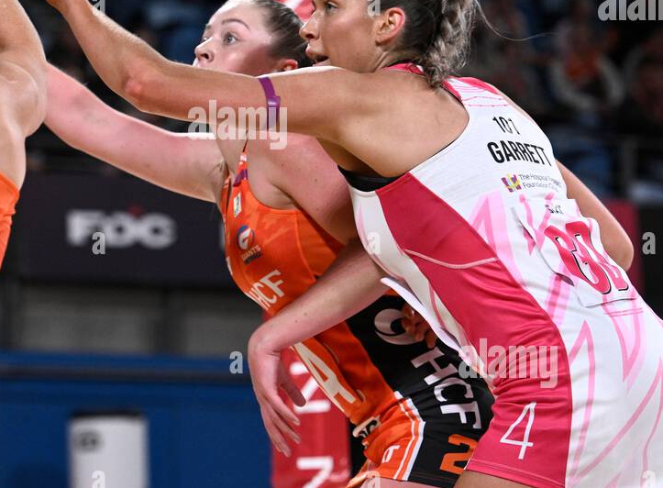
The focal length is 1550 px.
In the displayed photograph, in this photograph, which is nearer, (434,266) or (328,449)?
(434,266)

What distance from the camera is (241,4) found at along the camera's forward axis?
4.47 meters

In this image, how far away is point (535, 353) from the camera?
337 cm

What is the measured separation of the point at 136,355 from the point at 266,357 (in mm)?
6259

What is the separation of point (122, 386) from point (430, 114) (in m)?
6.48

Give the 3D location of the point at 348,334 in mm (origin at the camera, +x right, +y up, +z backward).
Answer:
(45, -234, -4050)

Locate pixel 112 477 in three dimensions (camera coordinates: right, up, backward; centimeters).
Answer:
(-130, -139, -926)

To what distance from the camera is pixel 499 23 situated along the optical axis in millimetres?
13747

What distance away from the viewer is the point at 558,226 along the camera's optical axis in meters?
3.46

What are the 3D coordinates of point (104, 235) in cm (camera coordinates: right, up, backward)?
(-148, 6, -1012)

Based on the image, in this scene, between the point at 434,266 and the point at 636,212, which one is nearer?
the point at 434,266

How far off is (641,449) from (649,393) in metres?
0.12

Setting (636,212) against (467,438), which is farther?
(636,212)

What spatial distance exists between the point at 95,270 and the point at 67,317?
0.41m

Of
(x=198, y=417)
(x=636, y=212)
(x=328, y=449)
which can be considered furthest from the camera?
(x=636, y=212)

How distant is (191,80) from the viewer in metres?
3.45

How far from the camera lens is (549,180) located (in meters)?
3.54

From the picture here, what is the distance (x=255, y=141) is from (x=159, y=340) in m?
6.84

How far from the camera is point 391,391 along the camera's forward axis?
13.2ft

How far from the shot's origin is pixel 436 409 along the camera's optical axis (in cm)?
393

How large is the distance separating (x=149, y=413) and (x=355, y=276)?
6.22 metres

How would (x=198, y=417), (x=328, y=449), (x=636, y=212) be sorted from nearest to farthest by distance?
(x=328, y=449) < (x=198, y=417) < (x=636, y=212)

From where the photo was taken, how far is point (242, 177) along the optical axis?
4.18 metres
